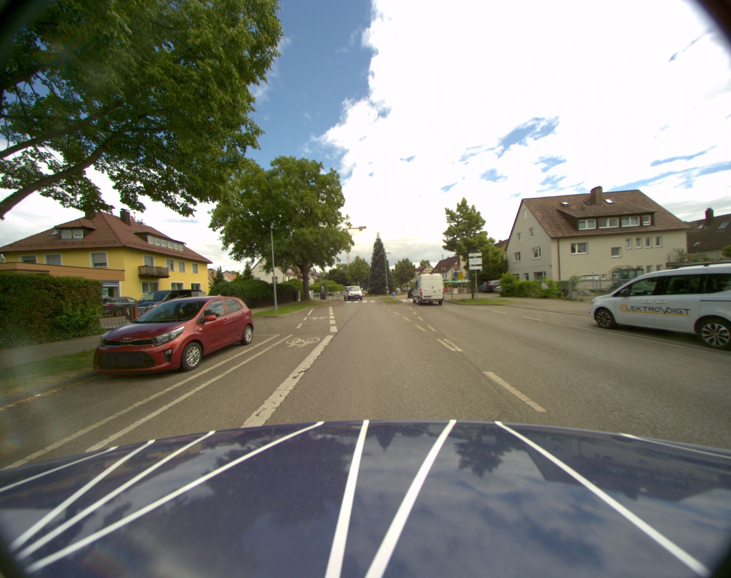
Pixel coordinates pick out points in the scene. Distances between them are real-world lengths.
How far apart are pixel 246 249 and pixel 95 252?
14958mm

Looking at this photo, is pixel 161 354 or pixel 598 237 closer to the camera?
pixel 161 354

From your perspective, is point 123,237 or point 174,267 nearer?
point 123,237

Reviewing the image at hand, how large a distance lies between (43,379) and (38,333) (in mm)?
4449

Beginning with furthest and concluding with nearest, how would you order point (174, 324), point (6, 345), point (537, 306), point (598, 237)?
1. point (598, 237)
2. point (537, 306)
3. point (6, 345)
4. point (174, 324)

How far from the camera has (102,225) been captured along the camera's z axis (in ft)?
88.4

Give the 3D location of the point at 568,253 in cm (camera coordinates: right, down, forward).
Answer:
(2296, -433, 2930)

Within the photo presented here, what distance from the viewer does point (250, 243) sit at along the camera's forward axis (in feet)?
76.8

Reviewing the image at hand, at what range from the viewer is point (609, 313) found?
7.91 meters

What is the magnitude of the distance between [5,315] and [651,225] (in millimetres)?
47532

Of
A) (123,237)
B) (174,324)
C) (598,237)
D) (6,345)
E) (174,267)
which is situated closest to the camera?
(174,324)

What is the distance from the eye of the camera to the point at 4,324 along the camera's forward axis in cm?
689

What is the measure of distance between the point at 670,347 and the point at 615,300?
6.01ft

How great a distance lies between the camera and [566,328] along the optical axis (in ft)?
30.1

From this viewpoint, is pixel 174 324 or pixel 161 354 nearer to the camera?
pixel 161 354

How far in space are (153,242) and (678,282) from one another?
40.9 m

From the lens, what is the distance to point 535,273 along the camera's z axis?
109 feet

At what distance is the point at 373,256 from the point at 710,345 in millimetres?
45997

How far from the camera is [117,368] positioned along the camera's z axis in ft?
14.7

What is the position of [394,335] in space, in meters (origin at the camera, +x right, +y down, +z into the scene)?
(0.97, 1.52, 9.02)

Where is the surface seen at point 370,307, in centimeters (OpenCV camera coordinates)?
(31, 132, 2134)

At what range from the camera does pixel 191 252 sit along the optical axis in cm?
3777

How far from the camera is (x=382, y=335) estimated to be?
29.9ft
